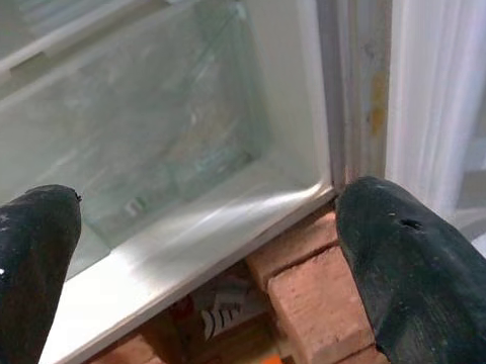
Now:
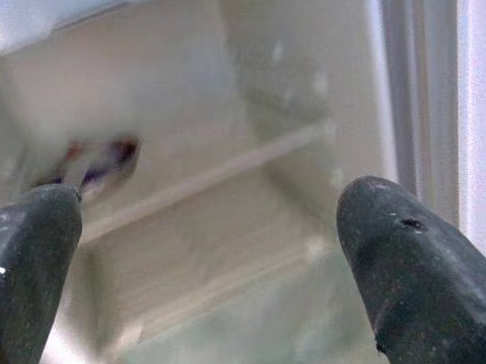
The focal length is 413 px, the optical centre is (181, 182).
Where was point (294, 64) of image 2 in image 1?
out of view
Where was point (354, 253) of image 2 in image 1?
on the gripper
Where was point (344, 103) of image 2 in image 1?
out of view
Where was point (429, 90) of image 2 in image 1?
out of view
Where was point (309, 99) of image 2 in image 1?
out of view
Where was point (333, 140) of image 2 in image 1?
out of view
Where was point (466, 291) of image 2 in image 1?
on the gripper
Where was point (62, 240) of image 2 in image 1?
on the gripper
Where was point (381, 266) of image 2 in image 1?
on the gripper
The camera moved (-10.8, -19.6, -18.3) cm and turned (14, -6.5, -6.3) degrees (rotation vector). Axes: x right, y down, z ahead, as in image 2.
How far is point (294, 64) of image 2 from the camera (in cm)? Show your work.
Same point in image 1: out of view, so can't triangulate
Depth by eye ~ 45.2 cm
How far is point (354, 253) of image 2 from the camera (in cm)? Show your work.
Same point in image 1: it moves with the camera, so can't triangulate
Depth by eye ~ 9.0 cm
